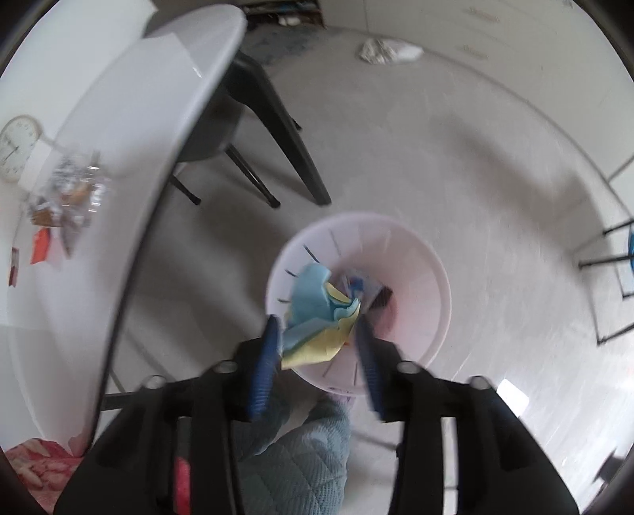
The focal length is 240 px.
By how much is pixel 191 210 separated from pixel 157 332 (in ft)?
2.010

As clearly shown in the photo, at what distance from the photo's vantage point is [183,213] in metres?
1.070

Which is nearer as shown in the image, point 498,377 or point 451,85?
point 498,377

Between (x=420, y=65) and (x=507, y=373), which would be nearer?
(x=507, y=373)

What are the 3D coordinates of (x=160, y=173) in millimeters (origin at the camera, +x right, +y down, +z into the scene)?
(-113, -63, 144)

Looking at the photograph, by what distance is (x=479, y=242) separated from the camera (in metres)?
0.774

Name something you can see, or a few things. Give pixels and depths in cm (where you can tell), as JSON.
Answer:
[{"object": "open white bin", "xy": [404, 277], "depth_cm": 42.7}, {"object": "crumpled wrapper", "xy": [388, 50]}, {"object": "dark chair", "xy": [212, 132], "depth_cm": 55.9}]

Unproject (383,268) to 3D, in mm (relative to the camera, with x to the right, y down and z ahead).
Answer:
(133, 15, 469)

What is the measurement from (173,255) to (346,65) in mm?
1435

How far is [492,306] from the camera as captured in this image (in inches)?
28.14

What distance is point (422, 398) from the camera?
0.202 ft

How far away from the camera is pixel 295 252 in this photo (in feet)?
1.188

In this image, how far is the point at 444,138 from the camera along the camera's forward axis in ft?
2.920

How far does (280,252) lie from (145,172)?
0.776m

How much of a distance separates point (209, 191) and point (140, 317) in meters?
0.736

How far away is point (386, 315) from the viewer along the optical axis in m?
0.516

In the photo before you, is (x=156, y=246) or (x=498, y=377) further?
(x=156, y=246)

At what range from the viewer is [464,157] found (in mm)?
854
